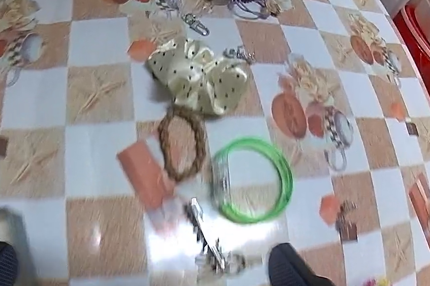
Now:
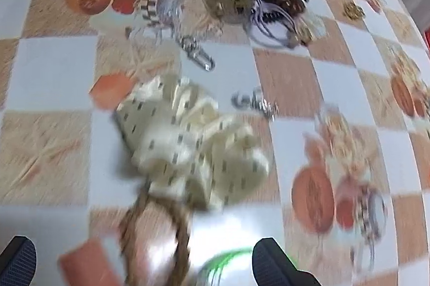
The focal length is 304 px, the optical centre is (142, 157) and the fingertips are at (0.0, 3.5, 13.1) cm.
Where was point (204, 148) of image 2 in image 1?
[207, 76]
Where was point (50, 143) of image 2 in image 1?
[104, 83]
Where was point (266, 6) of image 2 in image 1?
out of view
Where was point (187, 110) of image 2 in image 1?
[194, 55]
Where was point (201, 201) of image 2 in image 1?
[209, 111]
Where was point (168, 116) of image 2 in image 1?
[182, 56]
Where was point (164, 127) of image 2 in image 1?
[181, 61]
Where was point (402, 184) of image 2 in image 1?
[364, 110]
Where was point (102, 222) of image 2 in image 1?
[145, 129]
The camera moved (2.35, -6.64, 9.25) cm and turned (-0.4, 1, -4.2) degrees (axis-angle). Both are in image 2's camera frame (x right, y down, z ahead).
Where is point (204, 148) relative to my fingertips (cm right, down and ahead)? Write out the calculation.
Same point in image 1: (207, 76)
Lens distortion: too large to triangulate
Depth ≈ 16.3 cm
Right of the camera = (x − centre x) × depth ÷ focal length = (204 − 142) × 16.3 ÷ 304 = 3.3 cm
Down from the camera = (y − centre y) × depth ÷ focal length = (148 − 157) × 16.3 ÷ 304 = -0.5 cm
From the fingertips = (right, down, depth) − fingertips = (3.3, -0.5, 16.3) − (0.0, 3.5, 13.1) = (3.3, -4.0, 3.2) cm
If I closed now, would that point be between the fingertips? no
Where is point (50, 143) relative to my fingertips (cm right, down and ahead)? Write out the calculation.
Same point in image 1: (104, 83)
Lens distortion: small
With the camera's turn undone = (104, 83) rotated by (0.4, -1, 4.2) degrees = (104, 78)
Shift in y = 78 − 143 = -65 px
Pixels from centre = 78 − 157 = -79 px
Depth = (focal length × move down − pixels from centre × move ahead) ÷ shift = (304 × (-6.64) − (-79) × 9.25) ÷ (-65) = (-2018.56 − (-730.75)) ÷ (-65) = -1287.81 ÷ (-65) = 19.8 cm
Right of the camera ≈ -6.2 cm
Down from the camera ≈ -1.0 cm
From the fingertips = (right, down, depth) − fingertips = (-6.2, -1.0, 19.8) − (0.0, 3.5, 13.1) = (-6.2, -4.5, 6.7) cm
If I closed now, would that point be between the fingertips? no
